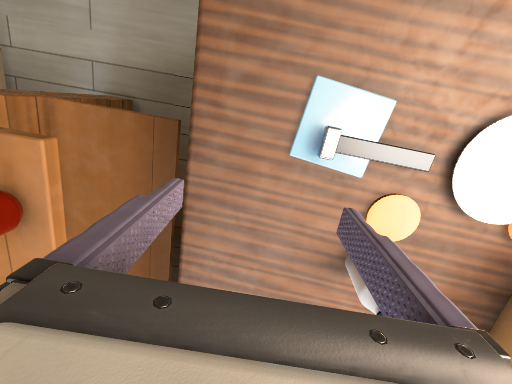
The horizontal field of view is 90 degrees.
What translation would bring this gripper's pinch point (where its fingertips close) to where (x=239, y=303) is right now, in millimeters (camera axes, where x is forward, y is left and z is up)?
(-136, 10, -19)

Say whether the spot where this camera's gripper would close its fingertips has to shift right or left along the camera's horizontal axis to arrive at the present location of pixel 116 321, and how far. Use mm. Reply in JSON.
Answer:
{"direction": "left", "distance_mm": 38}

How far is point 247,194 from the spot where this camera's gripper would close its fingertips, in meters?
0.259

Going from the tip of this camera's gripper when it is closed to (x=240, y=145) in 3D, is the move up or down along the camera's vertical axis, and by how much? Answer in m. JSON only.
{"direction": "up", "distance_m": 0.092}

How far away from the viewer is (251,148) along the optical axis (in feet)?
1.437

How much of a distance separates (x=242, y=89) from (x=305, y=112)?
0.352ft

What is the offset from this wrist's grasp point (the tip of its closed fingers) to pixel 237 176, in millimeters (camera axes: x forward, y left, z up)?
(248, 38, 40)

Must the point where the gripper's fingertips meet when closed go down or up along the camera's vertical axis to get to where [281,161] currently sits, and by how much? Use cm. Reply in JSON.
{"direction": "up", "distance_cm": 6.5}

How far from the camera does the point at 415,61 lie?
0.376 meters

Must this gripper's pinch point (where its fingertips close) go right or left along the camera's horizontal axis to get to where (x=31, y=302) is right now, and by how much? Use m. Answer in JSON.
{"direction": "left", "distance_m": 0.058}

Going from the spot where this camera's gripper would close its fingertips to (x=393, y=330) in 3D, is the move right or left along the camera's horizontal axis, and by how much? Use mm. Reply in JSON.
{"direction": "right", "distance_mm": 34}

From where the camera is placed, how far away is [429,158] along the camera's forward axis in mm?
403

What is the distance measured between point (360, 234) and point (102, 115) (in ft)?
2.583

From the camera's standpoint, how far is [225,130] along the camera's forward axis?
0.432 meters

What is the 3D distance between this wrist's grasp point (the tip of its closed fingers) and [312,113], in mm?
254

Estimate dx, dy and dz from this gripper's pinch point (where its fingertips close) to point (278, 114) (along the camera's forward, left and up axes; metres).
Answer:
(0.209, -0.032, 0.139)

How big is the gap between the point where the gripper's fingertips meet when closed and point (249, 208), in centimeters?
26.7

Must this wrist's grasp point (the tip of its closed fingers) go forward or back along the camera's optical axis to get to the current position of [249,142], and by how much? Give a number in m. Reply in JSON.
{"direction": "forward", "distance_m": 0.227}

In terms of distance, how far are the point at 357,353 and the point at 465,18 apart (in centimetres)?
48.4

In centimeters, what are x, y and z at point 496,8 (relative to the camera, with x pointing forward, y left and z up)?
(34.8, -32.7, 25.0)
